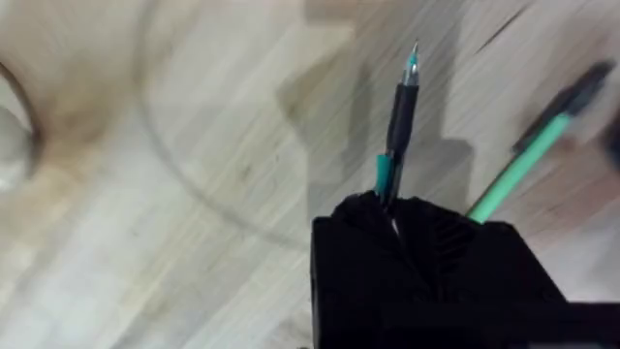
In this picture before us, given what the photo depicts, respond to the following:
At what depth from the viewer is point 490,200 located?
0.756 feet

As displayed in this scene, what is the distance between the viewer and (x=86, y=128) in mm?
239

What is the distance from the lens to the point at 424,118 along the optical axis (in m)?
0.22

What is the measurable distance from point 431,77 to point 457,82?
16 mm

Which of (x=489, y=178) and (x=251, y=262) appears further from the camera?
(x=251, y=262)

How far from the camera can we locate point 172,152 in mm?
241

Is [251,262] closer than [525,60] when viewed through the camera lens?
No

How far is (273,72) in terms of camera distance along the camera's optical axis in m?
0.22

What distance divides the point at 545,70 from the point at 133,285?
12.89 inches

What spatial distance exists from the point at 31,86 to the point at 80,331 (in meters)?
0.21

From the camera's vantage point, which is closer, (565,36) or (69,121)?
(565,36)

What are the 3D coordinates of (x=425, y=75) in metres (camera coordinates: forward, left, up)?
(0.211, -0.071, 0.062)

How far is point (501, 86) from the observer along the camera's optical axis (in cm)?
21.1

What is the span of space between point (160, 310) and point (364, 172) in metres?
0.20

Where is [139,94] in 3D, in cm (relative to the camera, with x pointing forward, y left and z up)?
(22.8, 10.9, 5.4)

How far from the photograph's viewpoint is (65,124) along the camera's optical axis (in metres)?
0.24

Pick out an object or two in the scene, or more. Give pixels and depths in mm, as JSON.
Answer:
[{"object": "black pen", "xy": [401, 115], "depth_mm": 190}]

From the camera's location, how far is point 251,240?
26.2 centimetres
